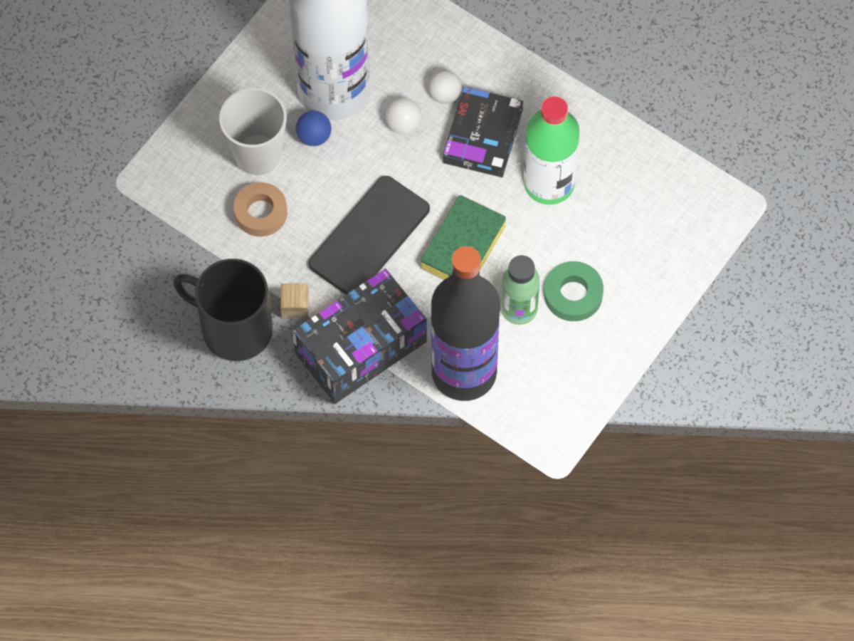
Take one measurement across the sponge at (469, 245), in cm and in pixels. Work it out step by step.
Physical size ≈ 6.7 cm
Endpoints: (439, 228), (488, 256)
Apparent size = √((488 - 439)² + (256 - 228)²) = 56 px
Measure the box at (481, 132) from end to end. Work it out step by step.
Physical size ≈ 9.8 cm
Endpoints: (471, 169), (494, 93)
Apparent size = √((494 - 471)² + (169 - 93)²) = 79 px
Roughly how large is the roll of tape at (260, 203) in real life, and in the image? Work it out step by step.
Physical size ≈ 6.6 cm
Endpoints: (260, 182), (260, 236)
Apparent size = 236 - 182 = 54 px
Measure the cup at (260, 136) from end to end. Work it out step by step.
Physical size ≈ 10.2 cm
Endpoints: (241, 90), (274, 167)
Apparent size = √((274 - 241)² + (167 - 90)²) = 84 px
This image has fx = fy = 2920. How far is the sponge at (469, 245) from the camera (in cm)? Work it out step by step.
Depth = focal length · physical size / apparent size = 2920 · 6.7 / 56 = 349.4 cm
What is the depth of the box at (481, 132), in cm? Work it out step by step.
Depth = focal length · physical size / apparent size = 2920 · 9.8 / 79 = 362.2 cm
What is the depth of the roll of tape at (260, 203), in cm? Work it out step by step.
Depth = focal length · physical size / apparent size = 2920 · 6.6 / 54 = 356.9 cm
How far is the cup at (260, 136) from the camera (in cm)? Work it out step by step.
Depth = focal length · physical size / apparent size = 2920 · 10.2 / 84 = 354.6 cm
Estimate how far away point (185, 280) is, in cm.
331.2
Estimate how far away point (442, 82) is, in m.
3.469
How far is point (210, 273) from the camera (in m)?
3.310
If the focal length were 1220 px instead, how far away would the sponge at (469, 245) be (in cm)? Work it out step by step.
Depth = focal length · physical size / apparent size = 1220 · 6.7 / 56 = 146.0 cm
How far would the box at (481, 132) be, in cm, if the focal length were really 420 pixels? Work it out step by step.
Depth = focal length · physical size / apparent size = 420 · 9.8 / 79 = 52.1 cm
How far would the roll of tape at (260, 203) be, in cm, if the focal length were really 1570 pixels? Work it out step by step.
Depth = focal length · physical size / apparent size = 1570 · 6.6 / 54 = 191.9 cm
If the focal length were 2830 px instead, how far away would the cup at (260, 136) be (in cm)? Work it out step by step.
Depth = focal length · physical size / apparent size = 2830 · 10.2 / 84 = 343.6 cm
